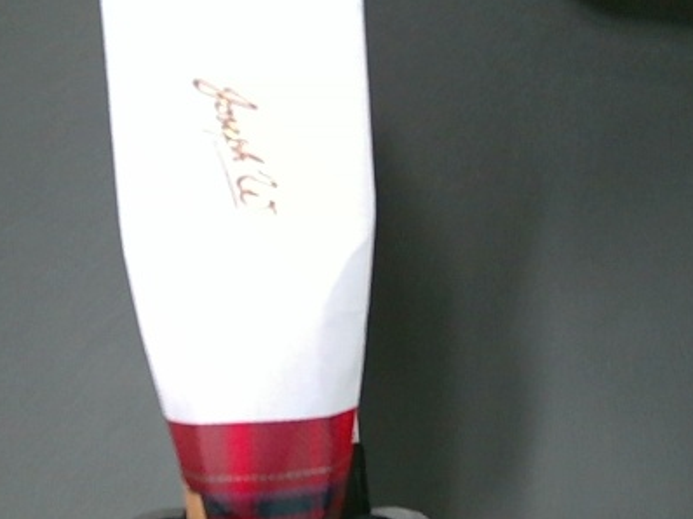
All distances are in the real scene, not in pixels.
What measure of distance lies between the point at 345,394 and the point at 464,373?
0.139m

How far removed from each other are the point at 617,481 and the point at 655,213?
0.095 meters

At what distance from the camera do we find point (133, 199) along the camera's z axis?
103 mm

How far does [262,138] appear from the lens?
0.336 ft

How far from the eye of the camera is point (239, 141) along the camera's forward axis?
4.03 inches

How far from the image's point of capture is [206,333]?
105 mm

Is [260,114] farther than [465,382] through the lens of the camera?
No

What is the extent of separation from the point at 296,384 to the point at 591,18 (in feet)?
0.577

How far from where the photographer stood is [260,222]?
0.340 feet

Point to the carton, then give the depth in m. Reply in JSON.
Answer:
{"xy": [248, 175], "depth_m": 0.103}

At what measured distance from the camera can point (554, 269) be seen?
23.2cm

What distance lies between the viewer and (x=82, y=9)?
0.239m

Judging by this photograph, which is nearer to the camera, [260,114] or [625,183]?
[260,114]

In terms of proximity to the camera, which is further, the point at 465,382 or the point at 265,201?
the point at 465,382

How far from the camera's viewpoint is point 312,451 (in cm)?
10.7

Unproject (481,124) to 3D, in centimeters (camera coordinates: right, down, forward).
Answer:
(4.5, -4.6, 22.9)

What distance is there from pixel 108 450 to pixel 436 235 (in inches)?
5.88

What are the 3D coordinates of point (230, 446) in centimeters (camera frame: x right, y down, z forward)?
(-1.8, 2.9, 10.6)
